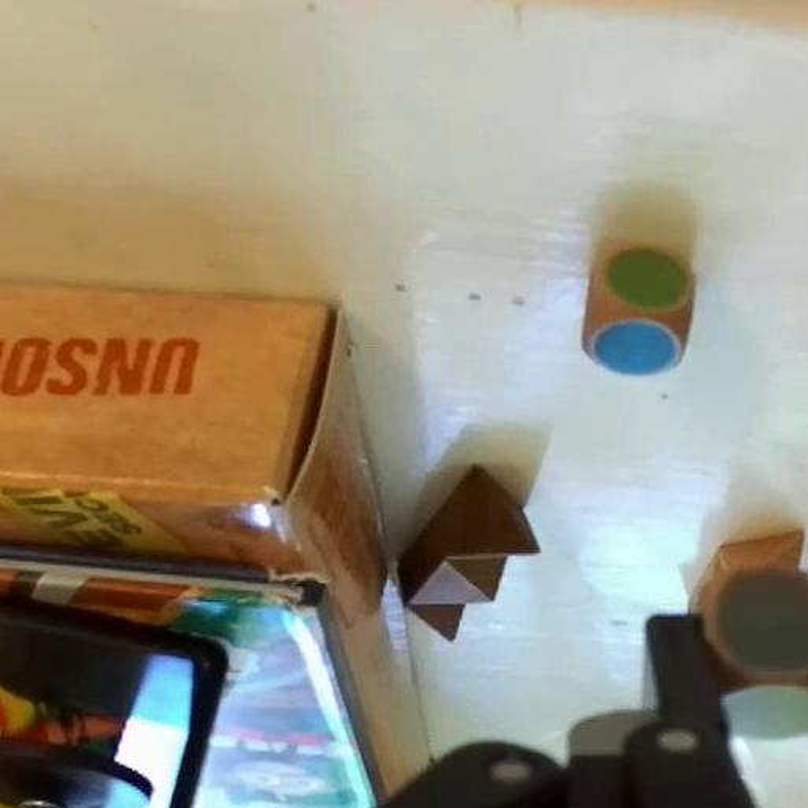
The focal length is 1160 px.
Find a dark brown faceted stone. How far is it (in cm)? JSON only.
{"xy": [473, 550], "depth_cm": 30.1}
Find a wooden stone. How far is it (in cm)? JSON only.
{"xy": [775, 622], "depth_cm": 15.9}
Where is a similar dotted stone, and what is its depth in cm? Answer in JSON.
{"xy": [640, 306], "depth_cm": 22.0}
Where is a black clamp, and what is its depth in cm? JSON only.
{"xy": [202, 741], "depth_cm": 25.7}
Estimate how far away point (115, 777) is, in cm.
24.8
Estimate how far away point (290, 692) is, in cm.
28.5
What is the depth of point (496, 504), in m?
0.303
